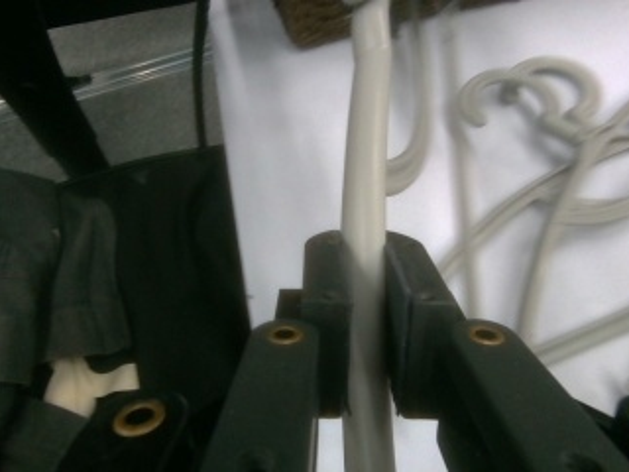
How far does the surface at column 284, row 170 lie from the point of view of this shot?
About 12.1 inches.
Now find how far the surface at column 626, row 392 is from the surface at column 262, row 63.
About 13.2 inches.
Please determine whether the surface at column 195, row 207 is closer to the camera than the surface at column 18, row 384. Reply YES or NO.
NO.
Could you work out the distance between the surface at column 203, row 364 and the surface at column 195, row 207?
About 5.9 inches.
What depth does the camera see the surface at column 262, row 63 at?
About 14.1 inches.
